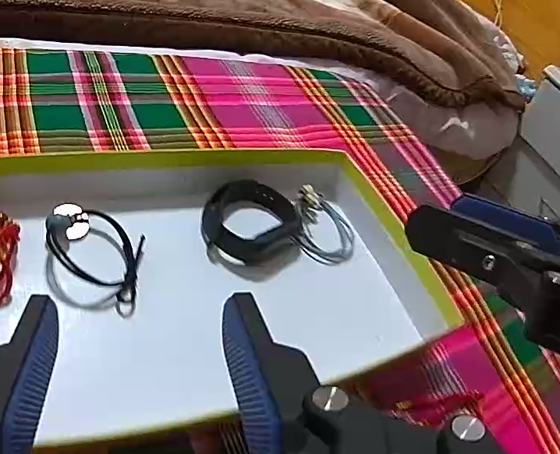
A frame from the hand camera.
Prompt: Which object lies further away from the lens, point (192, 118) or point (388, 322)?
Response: Point (192, 118).

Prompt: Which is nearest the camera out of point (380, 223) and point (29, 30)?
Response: Point (380, 223).

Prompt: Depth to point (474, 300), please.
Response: Approximately 34.0 centimetres.

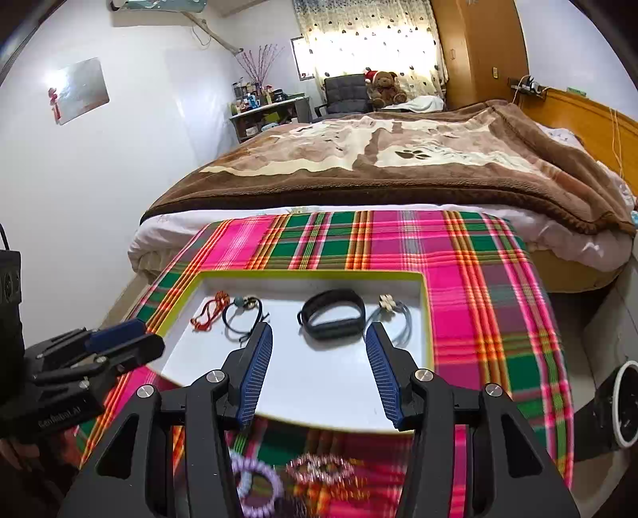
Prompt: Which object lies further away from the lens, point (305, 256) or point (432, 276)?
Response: Point (305, 256).

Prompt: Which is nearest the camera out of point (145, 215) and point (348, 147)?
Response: Point (145, 215).

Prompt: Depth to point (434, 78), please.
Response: Approximately 164.8 centimetres.

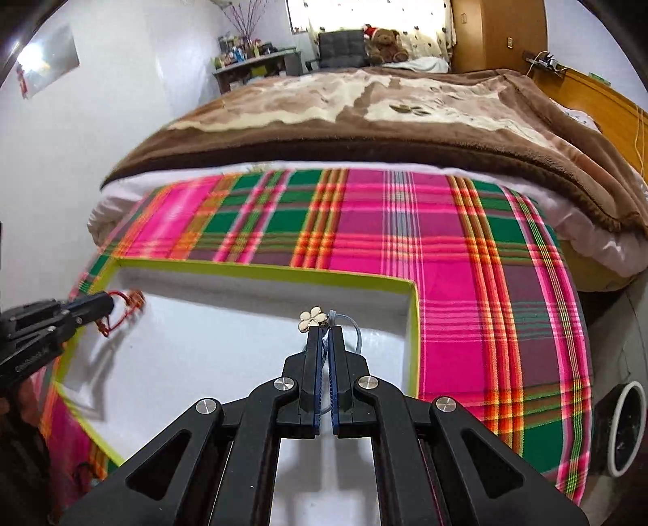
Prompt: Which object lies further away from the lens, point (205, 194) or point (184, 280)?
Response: Point (205, 194).

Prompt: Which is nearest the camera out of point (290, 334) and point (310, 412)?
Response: Point (310, 412).

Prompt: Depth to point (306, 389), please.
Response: Approximately 7.3 centimetres.

